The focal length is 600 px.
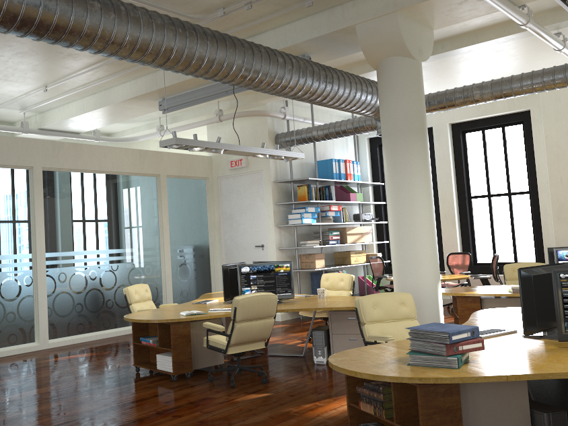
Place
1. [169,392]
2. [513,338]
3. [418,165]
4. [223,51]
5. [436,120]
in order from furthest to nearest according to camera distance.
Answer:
[436,120]
[418,165]
[169,392]
[223,51]
[513,338]

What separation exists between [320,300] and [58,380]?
3659mm

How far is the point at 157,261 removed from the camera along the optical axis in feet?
38.1

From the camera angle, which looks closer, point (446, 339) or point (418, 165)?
point (446, 339)

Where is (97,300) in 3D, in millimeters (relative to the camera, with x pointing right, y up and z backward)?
(-3307, -1581, -10313)

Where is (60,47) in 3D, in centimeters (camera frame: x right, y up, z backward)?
(-307, 231, -784)

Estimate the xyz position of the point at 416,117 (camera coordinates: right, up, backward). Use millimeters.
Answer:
(1524, 1130, -7510)

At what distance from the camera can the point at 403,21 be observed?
289 inches

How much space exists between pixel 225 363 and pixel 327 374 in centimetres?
145

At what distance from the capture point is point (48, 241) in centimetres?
956

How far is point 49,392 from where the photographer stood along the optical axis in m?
6.45

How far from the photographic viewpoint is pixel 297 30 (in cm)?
795

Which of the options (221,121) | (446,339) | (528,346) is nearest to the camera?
(446,339)

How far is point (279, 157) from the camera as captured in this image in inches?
371

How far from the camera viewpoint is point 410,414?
165 inches

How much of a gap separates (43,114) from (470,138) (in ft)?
44.5

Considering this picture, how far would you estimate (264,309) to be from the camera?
22.2ft

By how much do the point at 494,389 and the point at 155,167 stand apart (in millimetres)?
8595

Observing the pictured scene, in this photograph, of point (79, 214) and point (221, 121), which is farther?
point (221, 121)

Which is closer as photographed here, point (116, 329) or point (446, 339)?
point (446, 339)

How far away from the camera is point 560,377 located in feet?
12.9

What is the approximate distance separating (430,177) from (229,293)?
299 centimetres

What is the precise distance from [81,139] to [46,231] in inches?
183
